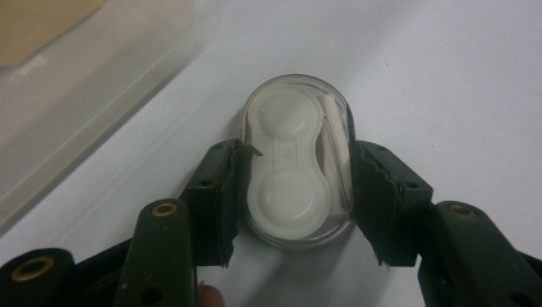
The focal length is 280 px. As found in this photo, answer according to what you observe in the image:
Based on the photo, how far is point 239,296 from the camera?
0.314ft

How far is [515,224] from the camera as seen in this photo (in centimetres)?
10.8

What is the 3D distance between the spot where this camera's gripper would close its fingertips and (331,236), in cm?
3.0

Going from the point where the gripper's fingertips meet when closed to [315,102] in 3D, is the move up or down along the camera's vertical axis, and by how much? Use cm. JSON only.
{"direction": "up", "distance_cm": 2.4}

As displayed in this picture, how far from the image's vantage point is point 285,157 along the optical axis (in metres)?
0.084

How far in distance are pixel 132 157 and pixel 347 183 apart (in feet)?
0.276

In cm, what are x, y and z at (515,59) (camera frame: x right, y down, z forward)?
(12.2, -4.7, 13.7)

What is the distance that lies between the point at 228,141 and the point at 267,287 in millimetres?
53

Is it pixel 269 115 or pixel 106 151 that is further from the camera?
pixel 106 151

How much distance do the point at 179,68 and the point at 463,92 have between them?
0.133 m

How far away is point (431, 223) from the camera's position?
0.210 feet

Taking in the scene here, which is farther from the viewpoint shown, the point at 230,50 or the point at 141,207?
the point at 230,50

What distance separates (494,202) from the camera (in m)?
0.111

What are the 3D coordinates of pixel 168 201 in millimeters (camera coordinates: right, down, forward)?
(-26, 12, 69)

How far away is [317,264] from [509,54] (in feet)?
0.464

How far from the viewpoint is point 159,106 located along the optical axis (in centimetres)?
12.0

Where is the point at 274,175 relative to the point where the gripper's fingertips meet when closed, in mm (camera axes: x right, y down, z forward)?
(-9, -1, -32)

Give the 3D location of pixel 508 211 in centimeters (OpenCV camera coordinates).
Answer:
(9.5, 2.3, 11.0)

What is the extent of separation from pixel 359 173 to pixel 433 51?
3.68 inches

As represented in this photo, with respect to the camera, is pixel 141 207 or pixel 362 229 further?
pixel 141 207

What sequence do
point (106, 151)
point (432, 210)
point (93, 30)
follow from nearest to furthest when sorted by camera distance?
point (432, 210) < point (106, 151) < point (93, 30)

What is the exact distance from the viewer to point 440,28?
14.2 centimetres

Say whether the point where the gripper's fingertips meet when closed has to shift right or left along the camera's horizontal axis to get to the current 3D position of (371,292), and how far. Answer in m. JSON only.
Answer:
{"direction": "right", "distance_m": 0.026}

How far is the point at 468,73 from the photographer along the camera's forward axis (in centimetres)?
13.3

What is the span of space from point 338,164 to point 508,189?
0.083 metres

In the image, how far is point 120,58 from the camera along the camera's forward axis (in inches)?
5.05

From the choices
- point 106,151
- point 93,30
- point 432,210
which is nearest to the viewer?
point 432,210
